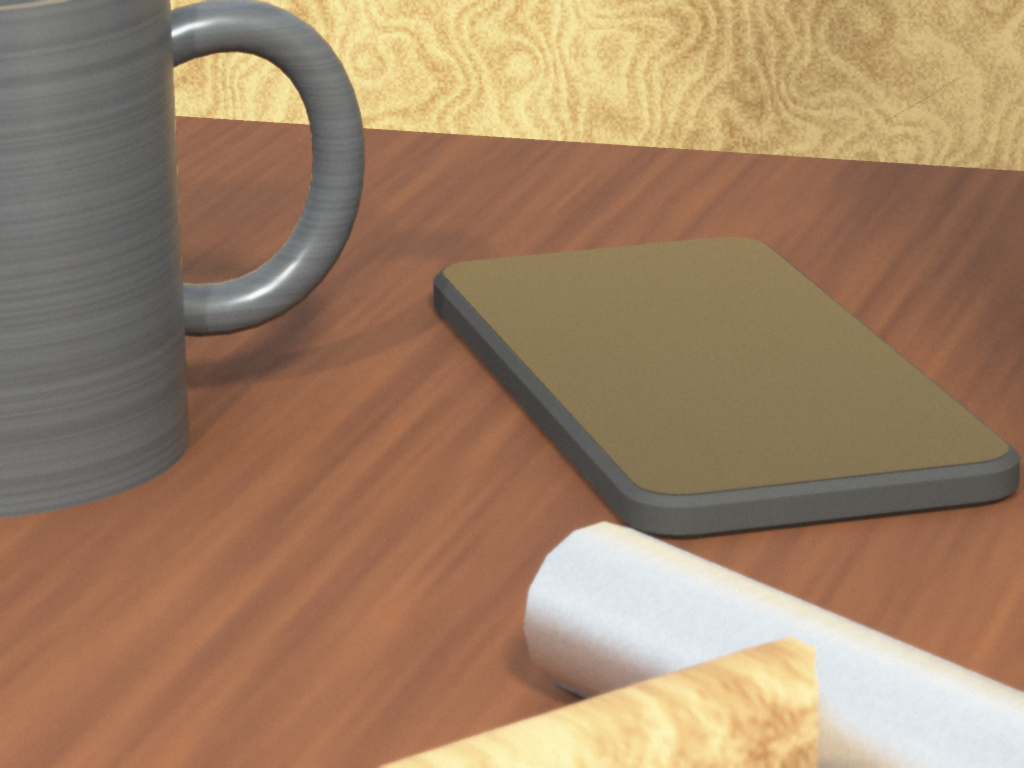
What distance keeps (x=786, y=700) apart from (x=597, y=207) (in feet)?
1.10

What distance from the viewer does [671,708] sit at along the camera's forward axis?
0.56 m

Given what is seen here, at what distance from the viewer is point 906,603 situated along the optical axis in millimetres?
666

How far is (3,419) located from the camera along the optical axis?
706 mm

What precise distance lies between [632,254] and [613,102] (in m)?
0.38

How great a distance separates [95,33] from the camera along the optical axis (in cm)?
69.6

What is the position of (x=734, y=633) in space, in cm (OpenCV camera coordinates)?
(3.3, 3.6, 59.1)

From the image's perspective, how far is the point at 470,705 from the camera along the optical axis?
0.63 meters

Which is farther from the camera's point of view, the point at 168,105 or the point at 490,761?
the point at 168,105

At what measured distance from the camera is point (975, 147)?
3.861ft

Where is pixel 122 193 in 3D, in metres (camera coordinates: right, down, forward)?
(-0.068, -0.033, 0.709)

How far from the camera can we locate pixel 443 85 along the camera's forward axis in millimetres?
1221

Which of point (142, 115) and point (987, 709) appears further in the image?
point (142, 115)

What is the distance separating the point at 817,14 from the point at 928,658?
62.3cm

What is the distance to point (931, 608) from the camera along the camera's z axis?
66.4 cm

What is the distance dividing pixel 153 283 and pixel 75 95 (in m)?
0.04

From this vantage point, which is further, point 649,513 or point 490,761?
point 649,513
